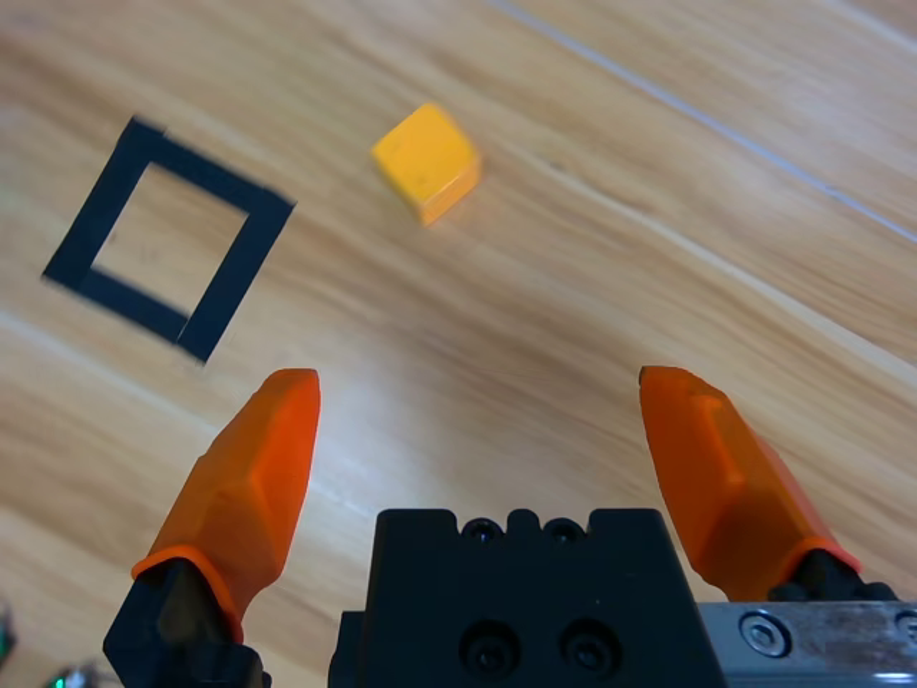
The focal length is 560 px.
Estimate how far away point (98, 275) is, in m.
0.305
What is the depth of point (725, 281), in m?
0.318
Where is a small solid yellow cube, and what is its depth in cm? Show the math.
Pixel: (424, 156)
Endpoints: (400, 123), (460, 198)
Apparent size = √((460 − 400)² + (198 − 123)²) = 96 px
Real size ≈ 4.8 cm
Depth = focal length × real size ÷ apparent size = 560 × 4.8 ÷ 96 = 28.0 cm
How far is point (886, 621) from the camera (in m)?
0.076
